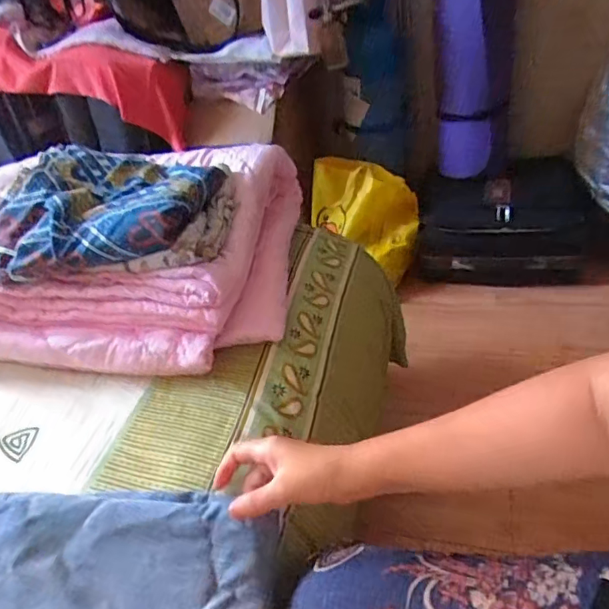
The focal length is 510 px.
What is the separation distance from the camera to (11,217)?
66.9 centimetres

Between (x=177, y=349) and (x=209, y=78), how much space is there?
3.112 feet

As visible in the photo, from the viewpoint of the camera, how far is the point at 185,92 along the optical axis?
1375 millimetres

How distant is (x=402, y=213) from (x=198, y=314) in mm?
904

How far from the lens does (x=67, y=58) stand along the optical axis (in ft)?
4.039

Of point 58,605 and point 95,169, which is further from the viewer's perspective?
point 95,169

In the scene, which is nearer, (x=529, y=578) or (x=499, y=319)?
(x=529, y=578)

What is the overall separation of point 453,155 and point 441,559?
1328 mm

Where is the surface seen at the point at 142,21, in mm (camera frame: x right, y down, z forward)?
(-405, -707, 1300)

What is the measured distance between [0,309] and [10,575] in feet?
1.278

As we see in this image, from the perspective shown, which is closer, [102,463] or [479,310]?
[102,463]

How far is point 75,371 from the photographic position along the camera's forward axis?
0.687m

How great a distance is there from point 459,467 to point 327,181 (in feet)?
3.669

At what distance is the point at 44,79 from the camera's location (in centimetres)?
128.3

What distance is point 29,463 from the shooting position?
0.589m

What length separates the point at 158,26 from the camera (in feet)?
4.296

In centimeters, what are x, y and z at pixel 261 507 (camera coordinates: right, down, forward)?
(-3.8, 18.1, 44.8)

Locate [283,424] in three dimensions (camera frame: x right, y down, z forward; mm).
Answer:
(-25, 147, 618)

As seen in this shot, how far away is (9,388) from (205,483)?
340mm

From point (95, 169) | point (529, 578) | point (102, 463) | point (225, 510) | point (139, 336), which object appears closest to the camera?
point (529, 578)

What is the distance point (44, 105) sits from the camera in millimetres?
1343

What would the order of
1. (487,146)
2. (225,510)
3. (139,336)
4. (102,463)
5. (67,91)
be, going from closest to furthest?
(225,510), (102,463), (139,336), (67,91), (487,146)

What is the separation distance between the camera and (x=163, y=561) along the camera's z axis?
1.489 ft
